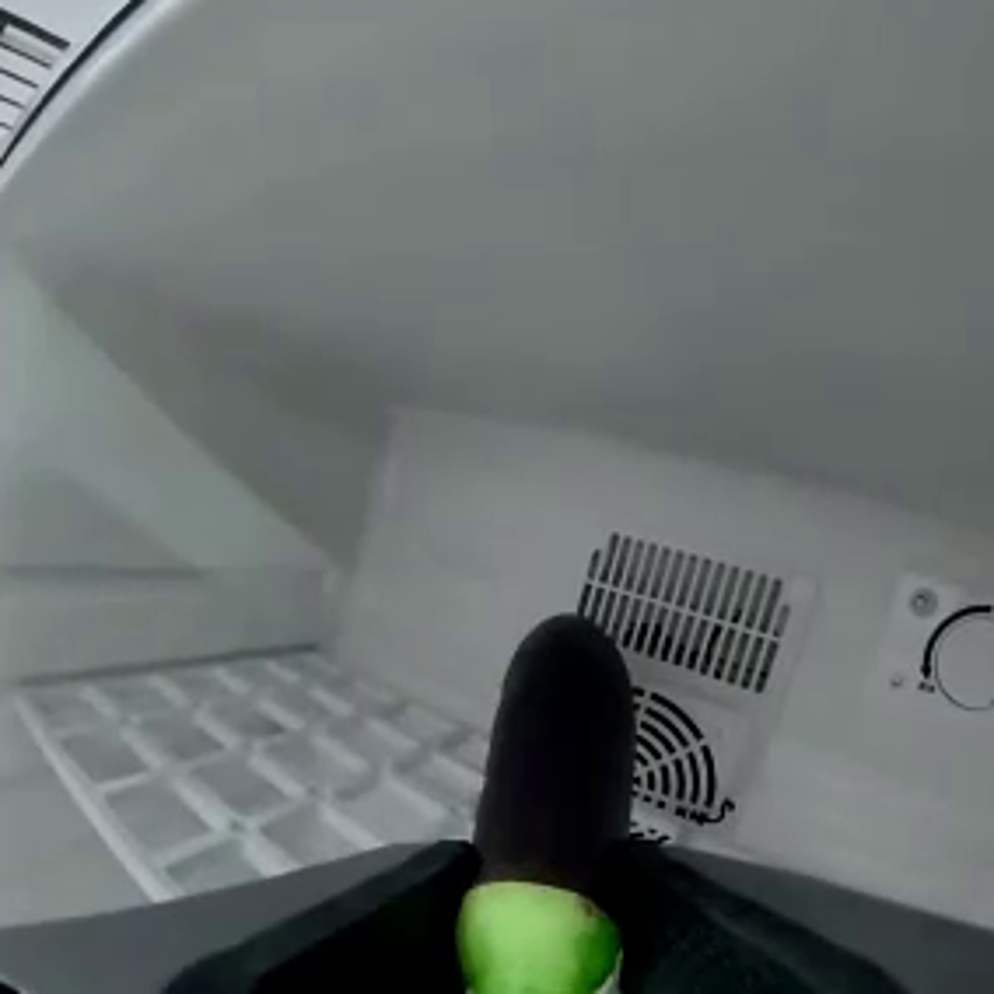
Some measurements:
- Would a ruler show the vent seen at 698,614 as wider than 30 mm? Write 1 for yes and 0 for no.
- 1
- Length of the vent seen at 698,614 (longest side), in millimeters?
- Best guess, 86 mm.
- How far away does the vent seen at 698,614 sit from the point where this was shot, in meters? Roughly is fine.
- It's 0.21 m away.
